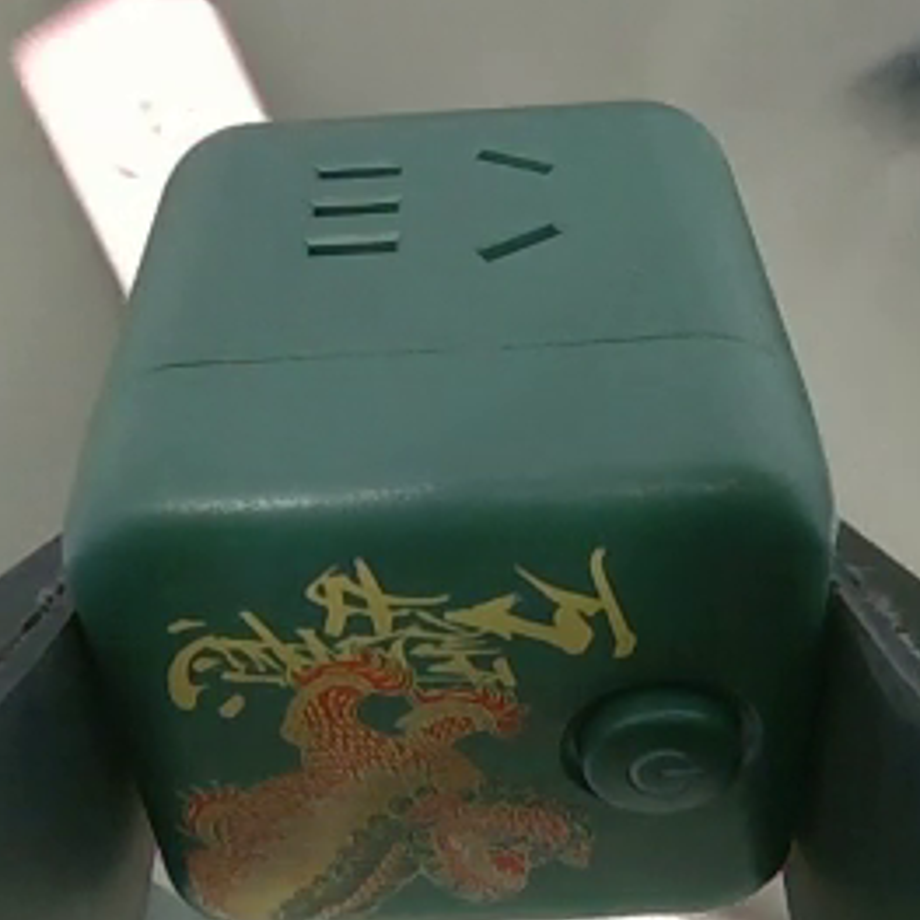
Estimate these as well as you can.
If I'm looking through this camera, how far away is the dark-green dragon-printed cube socket at column 453, row 526? Use centimetres. 9.6 centimeters
Measure the width of the dark-green dragon-printed cube socket at column 453, row 526 from the image. Use centimetres. 5.5 centimeters
